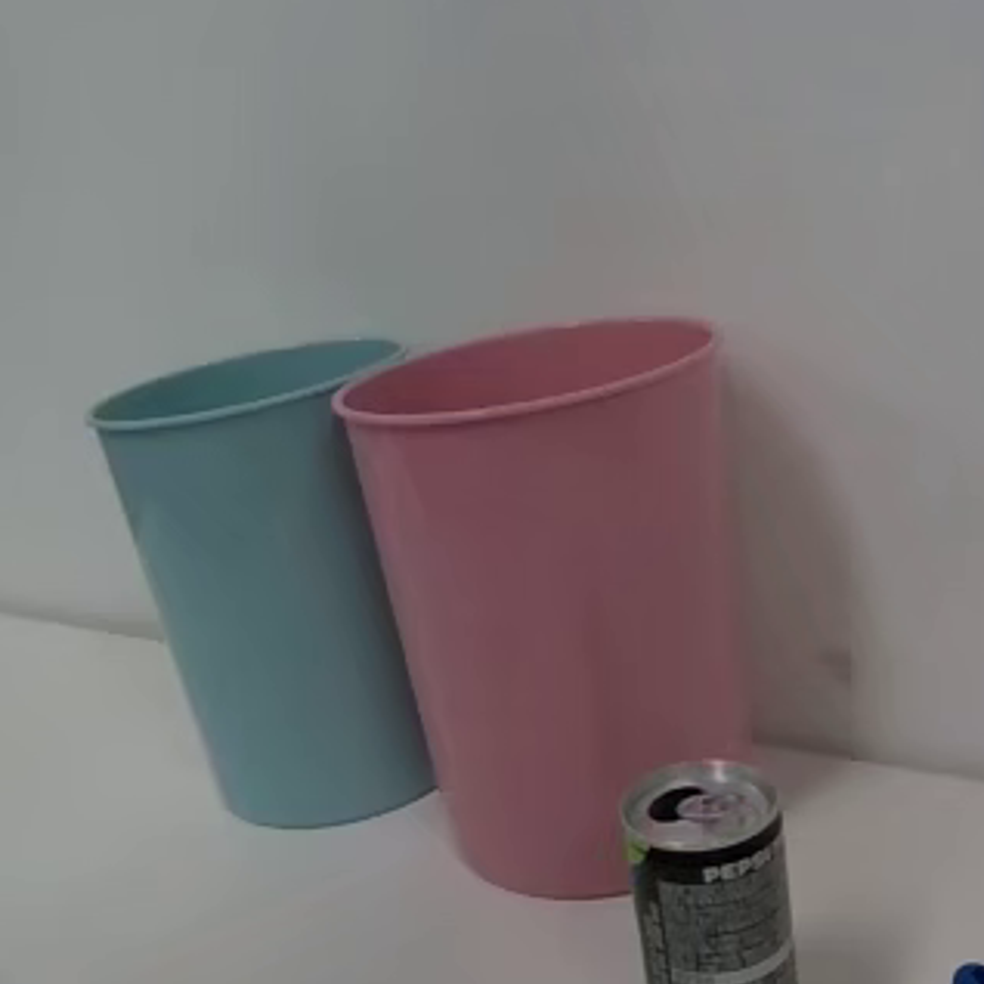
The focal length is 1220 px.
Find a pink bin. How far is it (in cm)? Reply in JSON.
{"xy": [558, 555], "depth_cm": 46.7}
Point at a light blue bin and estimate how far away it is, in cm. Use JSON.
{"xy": [255, 533], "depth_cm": 56.1}
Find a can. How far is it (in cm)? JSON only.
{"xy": [707, 858], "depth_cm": 38.0}
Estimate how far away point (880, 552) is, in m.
0.547
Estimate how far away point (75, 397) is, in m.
0.860
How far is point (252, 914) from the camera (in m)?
0.570
